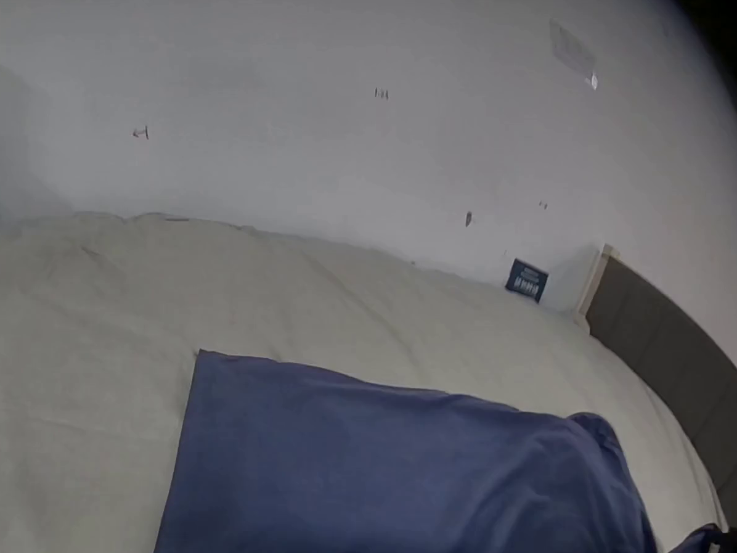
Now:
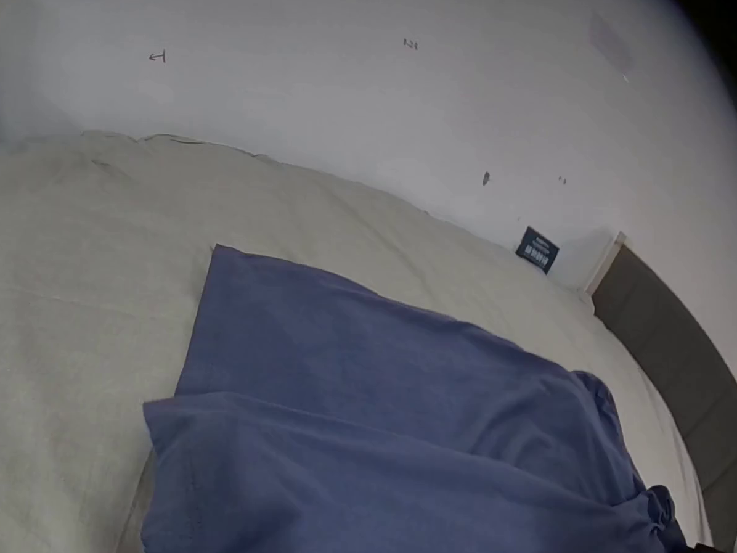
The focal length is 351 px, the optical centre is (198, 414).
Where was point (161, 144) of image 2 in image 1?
[148, 224]
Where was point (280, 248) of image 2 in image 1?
[264, 342]
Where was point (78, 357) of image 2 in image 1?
[69, 487]
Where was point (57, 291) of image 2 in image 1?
[47, 412]
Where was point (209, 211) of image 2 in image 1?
[193, 306]
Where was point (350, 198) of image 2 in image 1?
[335, 266]
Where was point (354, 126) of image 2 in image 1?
[334, 185]
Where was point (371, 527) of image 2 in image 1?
out of view
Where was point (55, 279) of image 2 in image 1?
[45, 398]
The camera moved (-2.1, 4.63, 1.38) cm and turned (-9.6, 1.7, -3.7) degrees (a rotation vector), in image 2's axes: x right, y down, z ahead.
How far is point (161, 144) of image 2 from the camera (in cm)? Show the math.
Match in image 1: (148, 224)
Lens distortion: too large to triangulate
Estimated depth ≈ 69.0 cm
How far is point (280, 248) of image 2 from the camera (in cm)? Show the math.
Match in image 1: (264, 342)
Lens distortion: too large to triangulate
Estimated depth ≈ 36.2 cm
